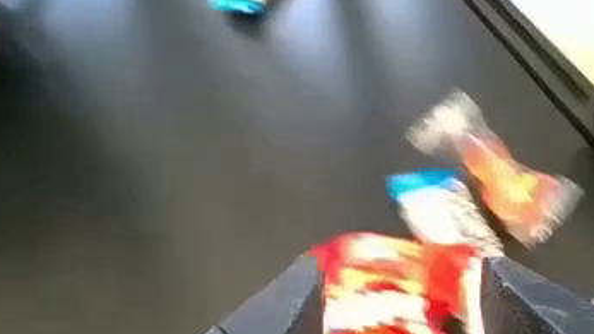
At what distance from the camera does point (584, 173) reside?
0.789 ft

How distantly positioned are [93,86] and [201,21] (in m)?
0.078

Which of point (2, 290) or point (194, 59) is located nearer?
point (2, 290)

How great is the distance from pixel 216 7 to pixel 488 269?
31.1 centimetres

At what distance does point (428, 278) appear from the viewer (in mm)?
205

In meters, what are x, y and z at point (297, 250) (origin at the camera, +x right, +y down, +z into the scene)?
(0.000, 0.038, 0.248)

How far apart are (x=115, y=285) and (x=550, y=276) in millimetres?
190

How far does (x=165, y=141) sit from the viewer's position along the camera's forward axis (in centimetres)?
30.5

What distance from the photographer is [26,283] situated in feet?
0.879

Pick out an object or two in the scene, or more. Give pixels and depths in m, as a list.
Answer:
- shiny red wrapped candy (380, 322): 0.200 m

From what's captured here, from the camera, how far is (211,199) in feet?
0.902

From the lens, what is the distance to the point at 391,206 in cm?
25.2

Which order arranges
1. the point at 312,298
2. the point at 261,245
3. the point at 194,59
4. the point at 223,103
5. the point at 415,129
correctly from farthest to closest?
the point at 194,59 → the point at 223,103 → the point at 415,129 → the point at 261,245 → the point at 312,298

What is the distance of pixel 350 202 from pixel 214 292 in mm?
73

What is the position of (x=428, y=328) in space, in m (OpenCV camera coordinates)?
(0.048, 0.058, 0.196)

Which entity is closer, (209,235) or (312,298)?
(312,298)

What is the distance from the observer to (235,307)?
238 mm

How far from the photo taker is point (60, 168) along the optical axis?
309mm
